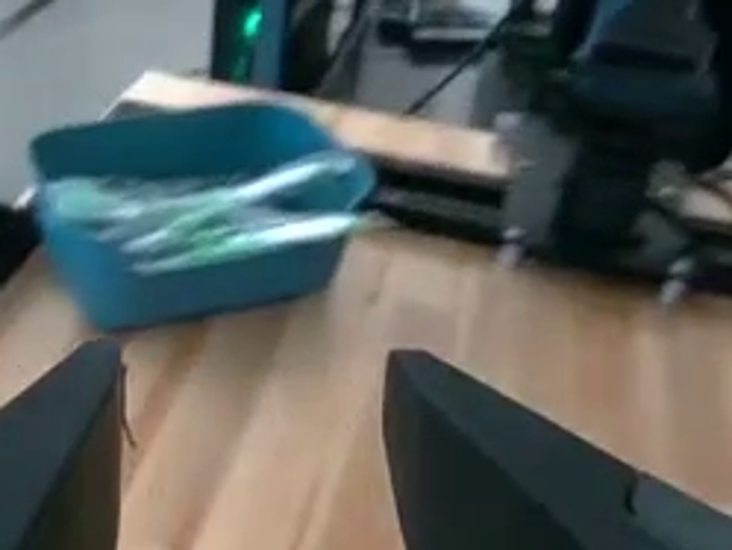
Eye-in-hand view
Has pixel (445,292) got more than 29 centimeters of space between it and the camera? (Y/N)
Y.

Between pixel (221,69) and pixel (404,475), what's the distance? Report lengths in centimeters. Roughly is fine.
233 centimeters.

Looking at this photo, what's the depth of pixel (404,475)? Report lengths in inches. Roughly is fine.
4 inches.

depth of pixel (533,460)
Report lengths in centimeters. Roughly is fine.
8 centimeters.

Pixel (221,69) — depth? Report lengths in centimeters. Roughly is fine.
234 centimeters.

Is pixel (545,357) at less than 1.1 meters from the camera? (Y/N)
Y.

